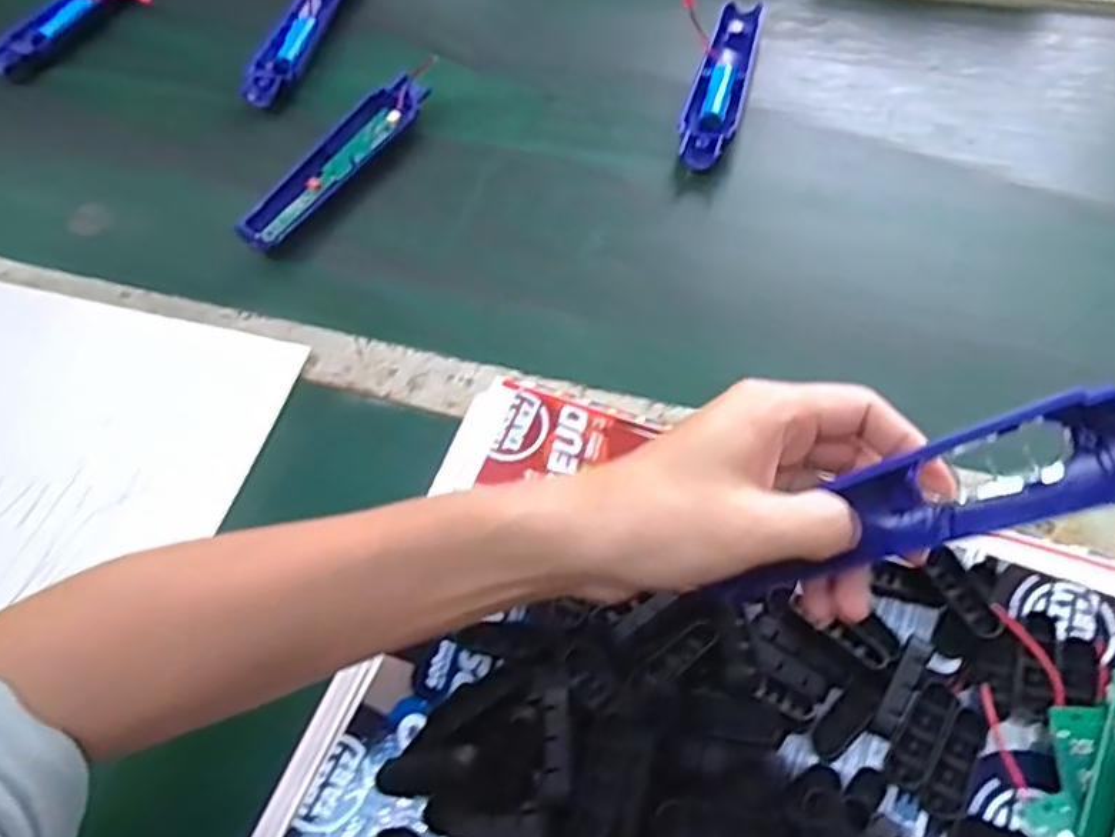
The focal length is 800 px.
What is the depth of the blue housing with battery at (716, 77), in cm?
57.4
